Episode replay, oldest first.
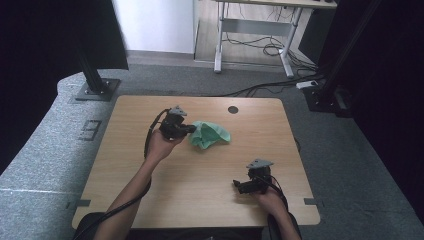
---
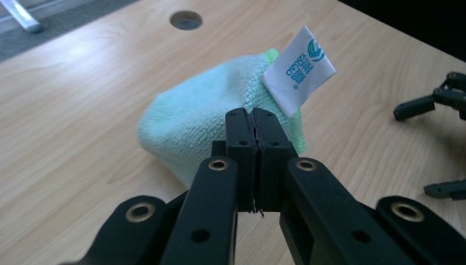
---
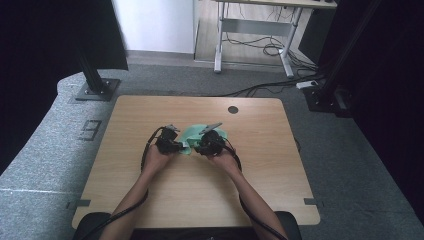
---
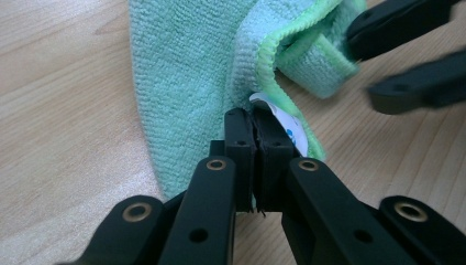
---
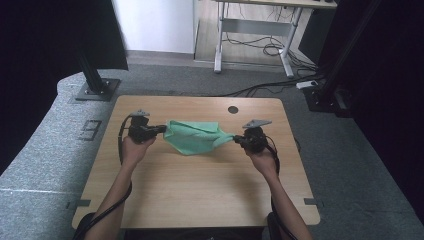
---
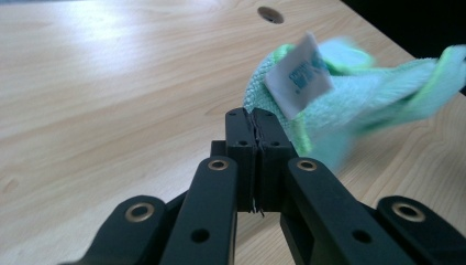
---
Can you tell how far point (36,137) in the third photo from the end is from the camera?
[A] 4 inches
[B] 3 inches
A
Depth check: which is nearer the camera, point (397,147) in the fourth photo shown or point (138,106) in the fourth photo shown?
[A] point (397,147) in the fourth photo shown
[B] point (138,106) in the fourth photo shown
B
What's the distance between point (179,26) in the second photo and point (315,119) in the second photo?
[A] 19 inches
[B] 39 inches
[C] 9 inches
C
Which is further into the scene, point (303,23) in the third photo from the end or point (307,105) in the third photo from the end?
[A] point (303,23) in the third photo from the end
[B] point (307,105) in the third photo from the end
B
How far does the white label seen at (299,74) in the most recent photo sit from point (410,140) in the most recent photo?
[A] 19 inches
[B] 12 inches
B
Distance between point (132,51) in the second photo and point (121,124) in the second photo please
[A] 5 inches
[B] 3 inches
A
